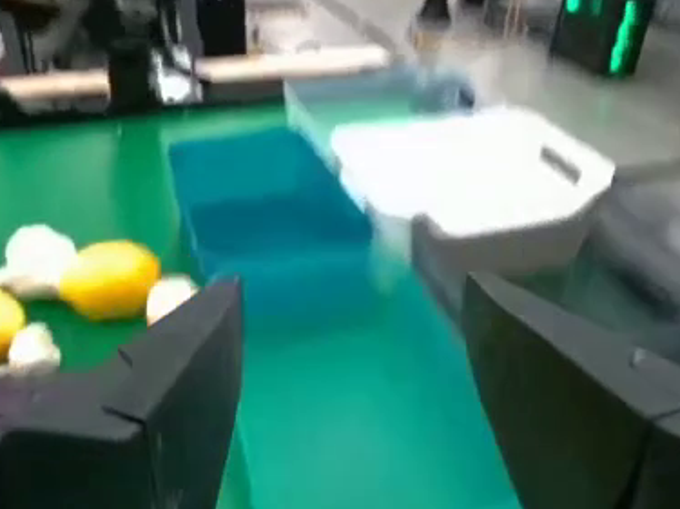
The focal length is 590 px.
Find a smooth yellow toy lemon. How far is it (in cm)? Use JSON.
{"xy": [107, 279], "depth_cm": 40.7}
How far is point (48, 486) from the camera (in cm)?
4.1
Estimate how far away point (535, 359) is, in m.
0.078
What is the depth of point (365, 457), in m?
0.331
